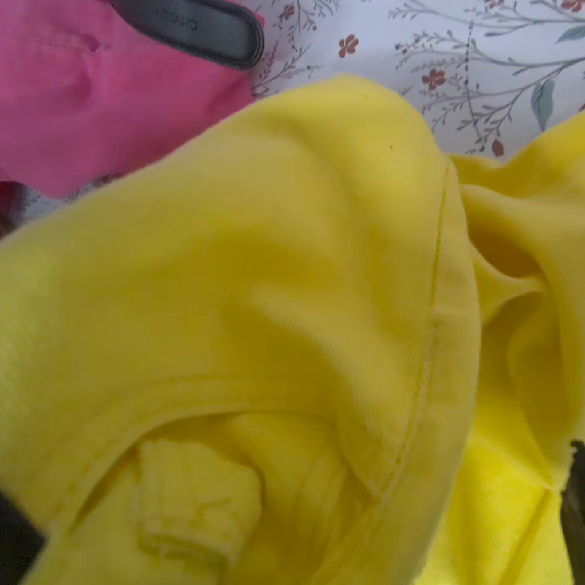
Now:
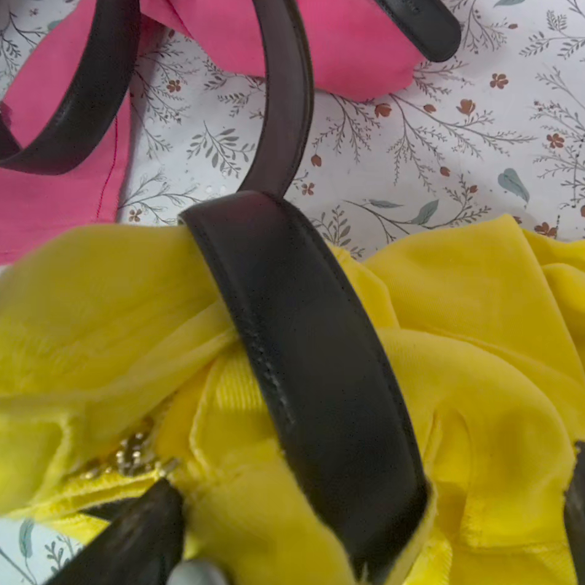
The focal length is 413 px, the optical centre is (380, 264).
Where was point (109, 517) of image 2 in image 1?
moved
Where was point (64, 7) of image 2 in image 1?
out of view
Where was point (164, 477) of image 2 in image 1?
moved
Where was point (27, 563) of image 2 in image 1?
out of view
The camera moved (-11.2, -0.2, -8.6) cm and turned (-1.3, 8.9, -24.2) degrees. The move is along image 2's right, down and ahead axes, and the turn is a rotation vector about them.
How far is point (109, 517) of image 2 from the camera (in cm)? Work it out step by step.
Match in image 1: it moved, so can't triangulate
Depth ≈ 9.5 cm
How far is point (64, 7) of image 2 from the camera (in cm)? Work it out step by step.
Match in image 1: out of view, so can't triangulate
Depth ≈ 43.4 cm
